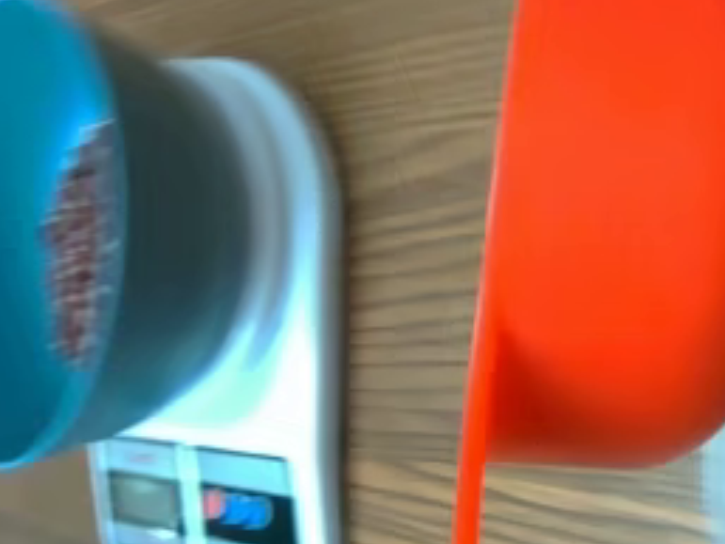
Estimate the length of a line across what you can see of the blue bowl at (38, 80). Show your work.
True span ≈ 13.3 cm
Edge pixels: (66, 446), (83, 24)
Span in pixels = √((83 − 66)² + (446 − 24)²) = 422 px
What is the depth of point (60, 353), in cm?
38.8
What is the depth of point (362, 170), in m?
0.35
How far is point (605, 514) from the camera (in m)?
0.28
